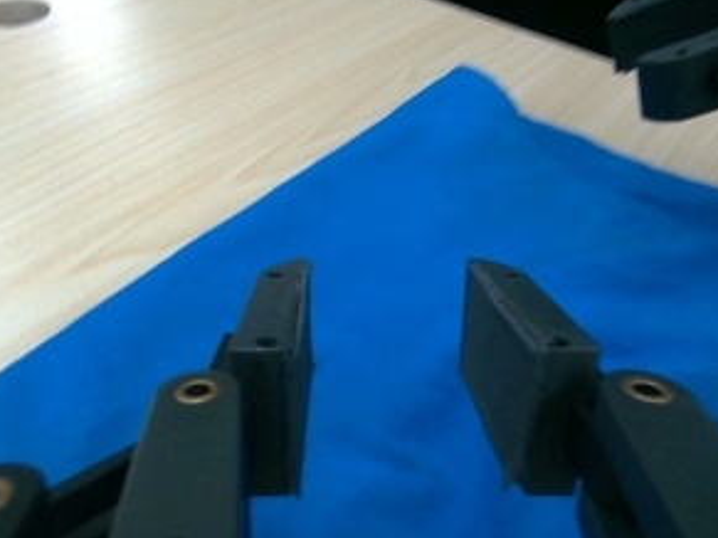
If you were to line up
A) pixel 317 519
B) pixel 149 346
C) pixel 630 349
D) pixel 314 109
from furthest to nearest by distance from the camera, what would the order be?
pixel 314 109 > pixel 630 349 > pixel 149 346 > pixel 317 519

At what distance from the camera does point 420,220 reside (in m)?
0.247

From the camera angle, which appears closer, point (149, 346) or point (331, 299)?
point (149, 346)

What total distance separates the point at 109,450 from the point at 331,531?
0.071 m

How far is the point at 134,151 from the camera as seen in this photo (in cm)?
27.2

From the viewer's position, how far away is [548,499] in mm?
165

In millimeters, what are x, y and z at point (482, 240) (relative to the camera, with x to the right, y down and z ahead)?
(55, -13, 242)

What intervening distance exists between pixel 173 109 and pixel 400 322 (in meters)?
0.190

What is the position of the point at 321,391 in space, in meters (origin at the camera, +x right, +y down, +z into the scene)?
(-0.013, 0.042, 0.182)

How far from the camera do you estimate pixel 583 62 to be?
38.1 cm

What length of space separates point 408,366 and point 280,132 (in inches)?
6.37

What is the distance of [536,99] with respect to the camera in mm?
339

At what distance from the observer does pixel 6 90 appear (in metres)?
0.303

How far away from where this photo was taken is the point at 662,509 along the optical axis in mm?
52

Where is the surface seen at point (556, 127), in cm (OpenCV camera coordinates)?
(11.5, -8.3, 31.4)

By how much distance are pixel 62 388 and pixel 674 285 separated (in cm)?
24.2

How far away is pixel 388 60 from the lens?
361 mm

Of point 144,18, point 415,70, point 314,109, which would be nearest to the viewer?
point 314,109

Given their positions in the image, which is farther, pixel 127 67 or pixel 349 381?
pixel 127 67

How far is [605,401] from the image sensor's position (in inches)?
2.65

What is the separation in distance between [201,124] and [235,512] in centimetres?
27.4

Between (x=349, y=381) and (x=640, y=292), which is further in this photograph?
(x=640, y=292)

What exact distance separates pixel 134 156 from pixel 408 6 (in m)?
0.273
